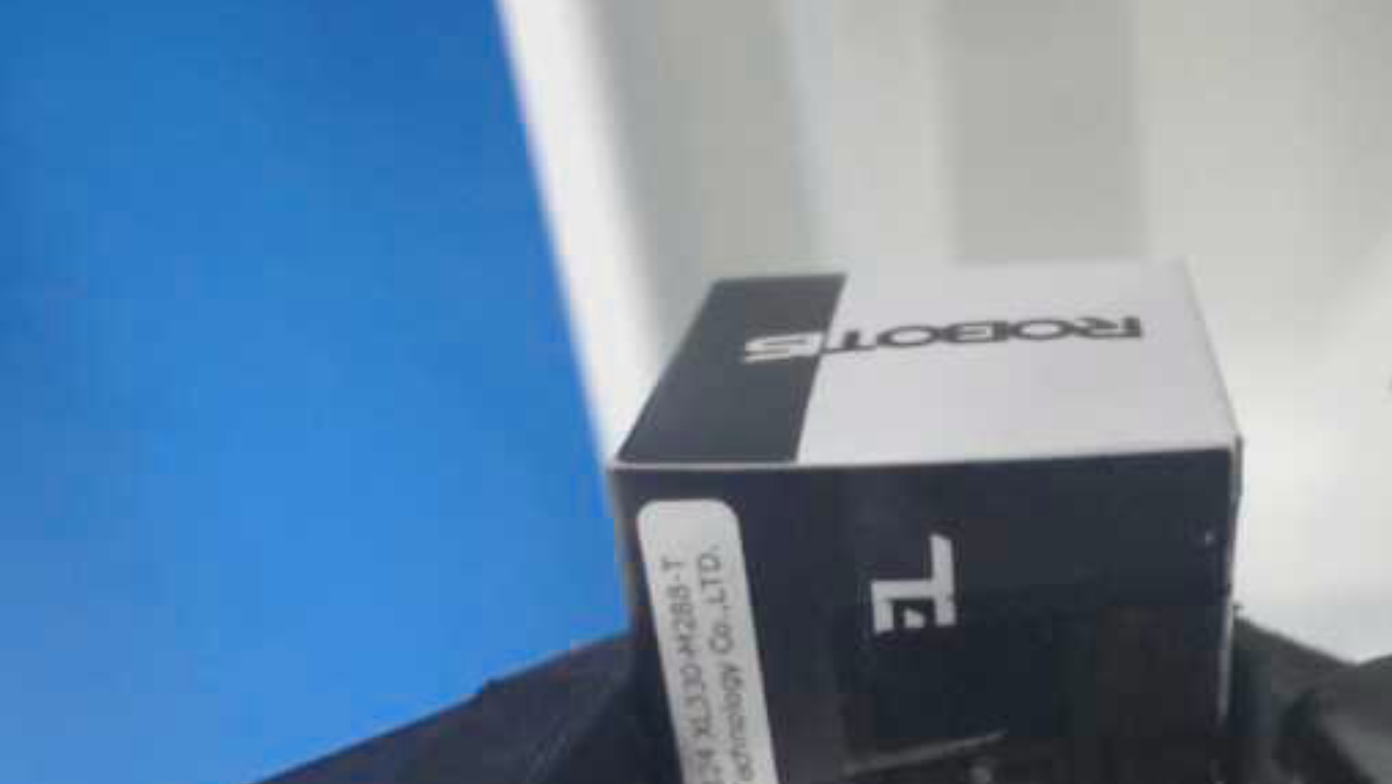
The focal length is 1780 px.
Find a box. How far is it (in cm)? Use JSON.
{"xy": [927, 503], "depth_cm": 12.8}
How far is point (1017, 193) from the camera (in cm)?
22.7
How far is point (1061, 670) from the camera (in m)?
0.134
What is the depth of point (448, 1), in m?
0.227
